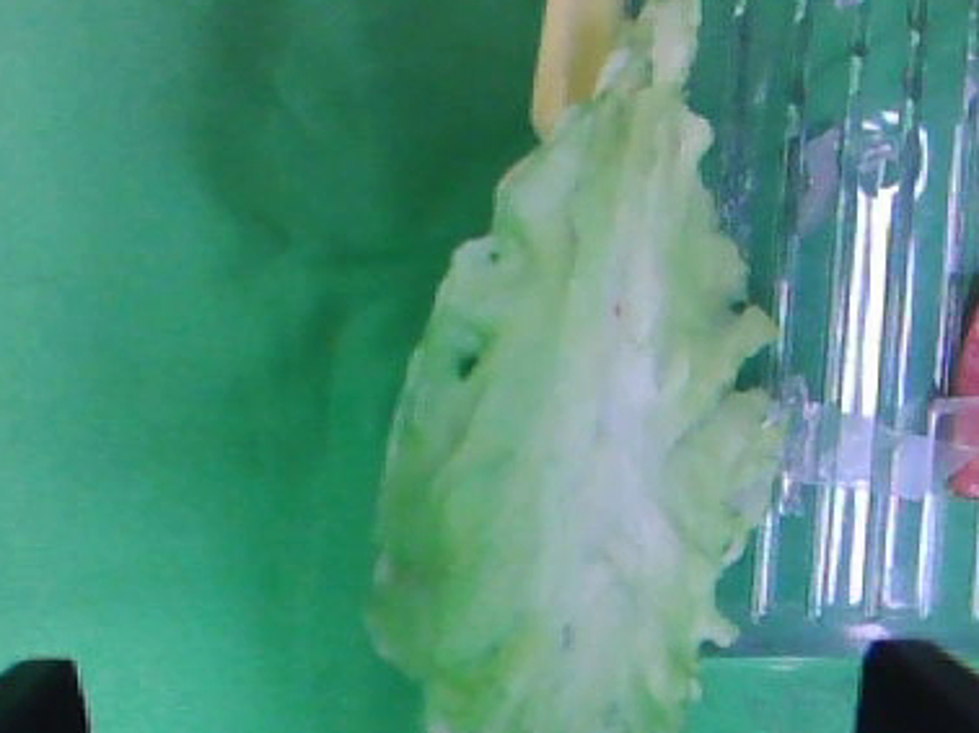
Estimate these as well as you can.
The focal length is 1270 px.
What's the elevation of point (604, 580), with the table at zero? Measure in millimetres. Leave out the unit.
52

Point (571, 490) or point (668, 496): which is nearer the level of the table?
point (668, 496)

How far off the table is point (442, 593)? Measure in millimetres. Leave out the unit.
86

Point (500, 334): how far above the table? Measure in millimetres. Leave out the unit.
86

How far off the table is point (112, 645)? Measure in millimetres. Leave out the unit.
0

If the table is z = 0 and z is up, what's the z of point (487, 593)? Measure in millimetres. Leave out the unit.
78

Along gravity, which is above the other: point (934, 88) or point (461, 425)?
point (461, 425)

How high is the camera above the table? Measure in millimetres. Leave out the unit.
226

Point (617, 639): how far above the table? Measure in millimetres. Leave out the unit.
50

